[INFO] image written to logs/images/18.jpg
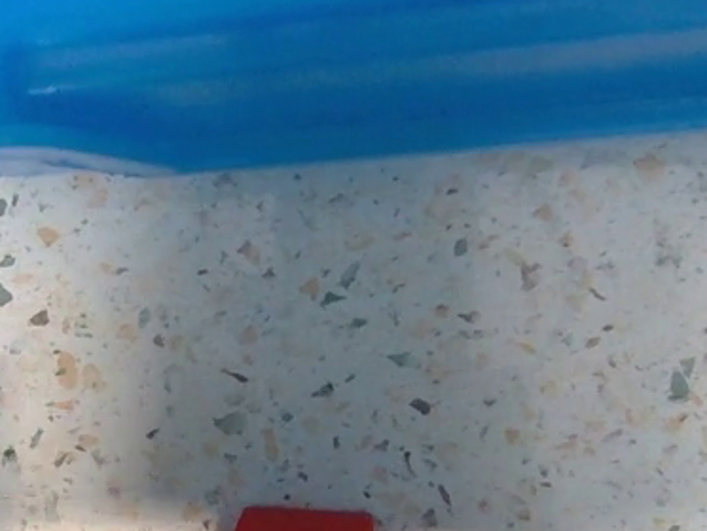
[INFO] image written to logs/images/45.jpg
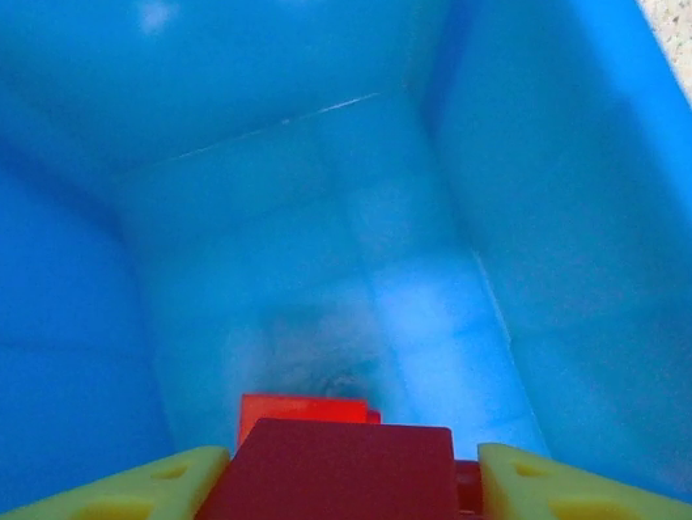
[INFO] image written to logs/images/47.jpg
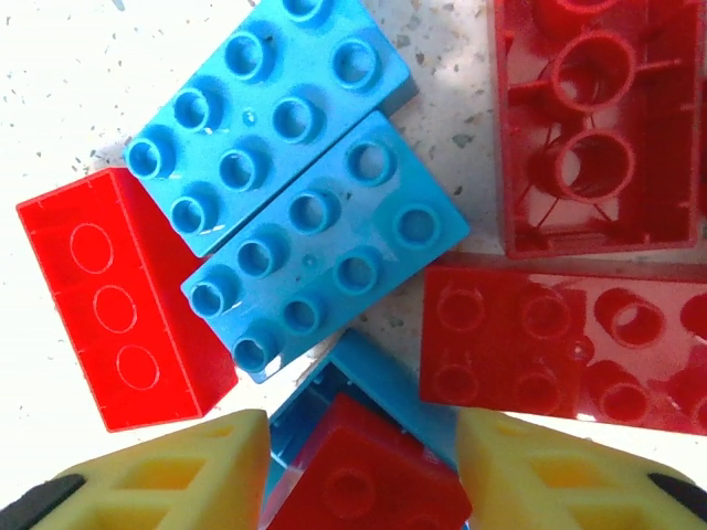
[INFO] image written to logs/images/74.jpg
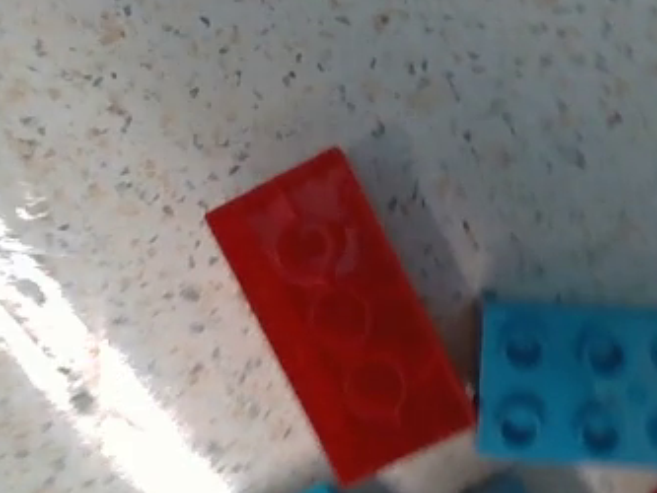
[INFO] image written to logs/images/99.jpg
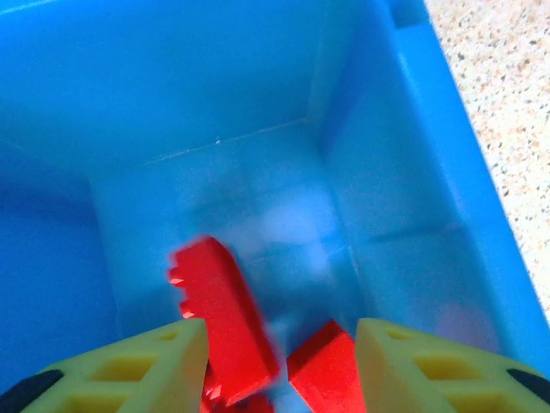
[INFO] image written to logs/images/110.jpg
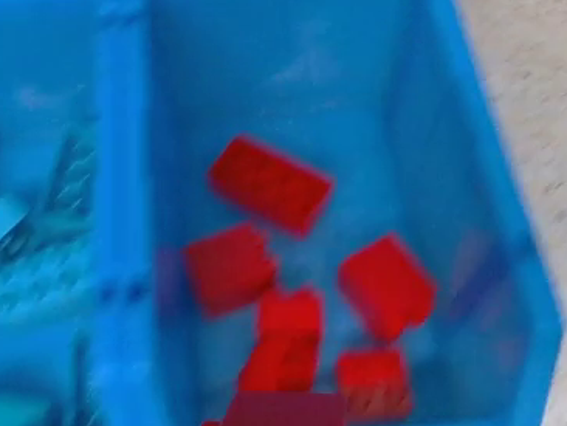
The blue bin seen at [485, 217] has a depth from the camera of 0.247 m.
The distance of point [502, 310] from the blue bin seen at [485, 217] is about 0.038 m.
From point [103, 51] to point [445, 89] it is 0.154 m.
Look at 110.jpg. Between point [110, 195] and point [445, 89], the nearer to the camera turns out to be point [110, 195].
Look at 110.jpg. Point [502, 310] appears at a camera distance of 0.235 m.
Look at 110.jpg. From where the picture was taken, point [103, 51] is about 0.272 m away.
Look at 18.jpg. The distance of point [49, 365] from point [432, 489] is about 0.060 m.
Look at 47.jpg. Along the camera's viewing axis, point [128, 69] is 0.117 m out.
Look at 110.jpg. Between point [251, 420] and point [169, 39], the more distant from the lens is point [169, 39].
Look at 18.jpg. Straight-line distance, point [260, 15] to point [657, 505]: 0.089 m.
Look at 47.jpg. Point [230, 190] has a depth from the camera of 0.097 m.
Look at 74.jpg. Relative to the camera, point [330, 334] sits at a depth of 0.160 m.
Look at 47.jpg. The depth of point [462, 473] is 0.085 m.
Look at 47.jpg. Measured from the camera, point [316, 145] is 0.090 m away.
